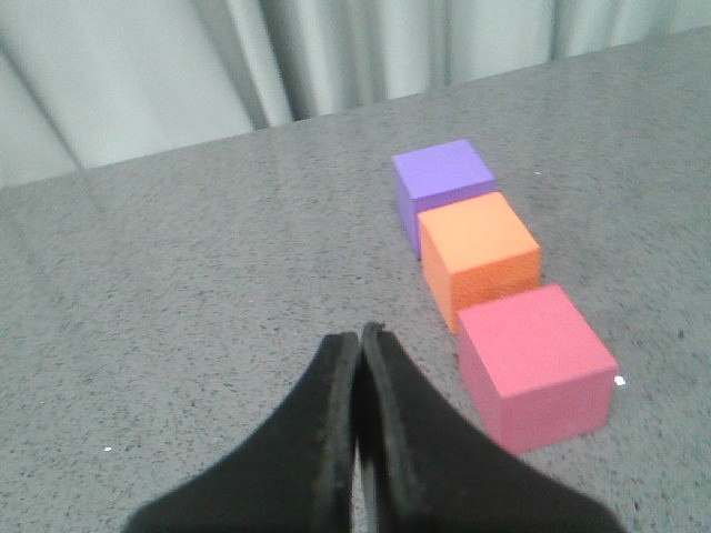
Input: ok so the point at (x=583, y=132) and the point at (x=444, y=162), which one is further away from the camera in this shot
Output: the point at (x=583, y=132)
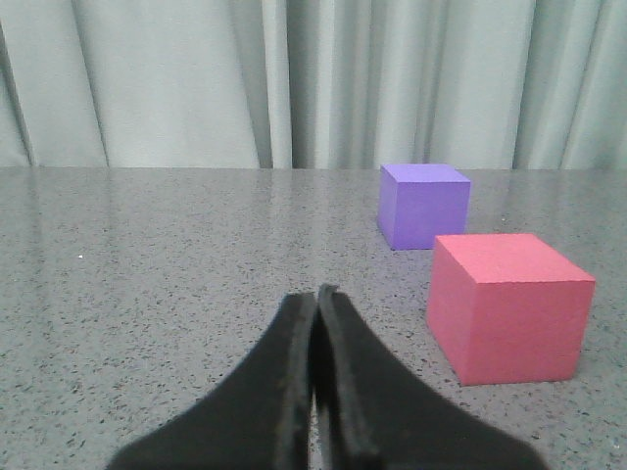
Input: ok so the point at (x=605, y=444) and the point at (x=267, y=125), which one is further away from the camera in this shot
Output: the point at (x=267, y=125)
